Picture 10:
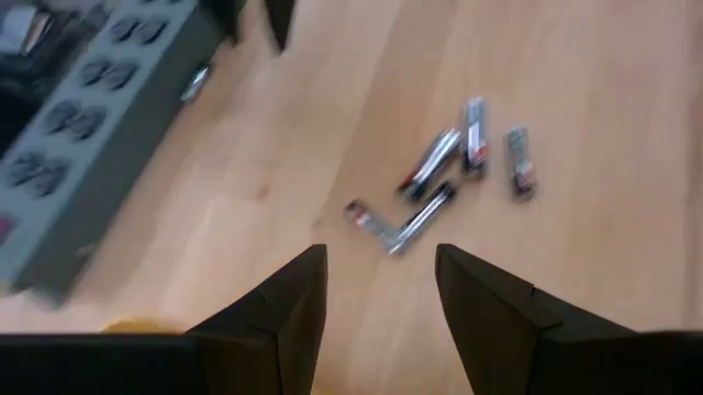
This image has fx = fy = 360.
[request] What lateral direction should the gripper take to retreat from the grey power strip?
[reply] Right
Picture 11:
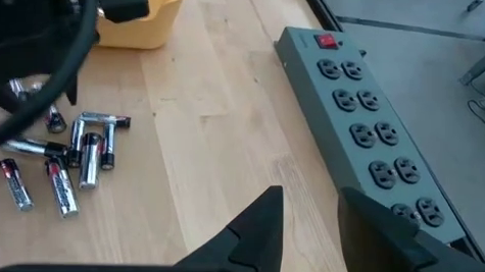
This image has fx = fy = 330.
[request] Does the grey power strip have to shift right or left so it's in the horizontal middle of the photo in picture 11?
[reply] Left
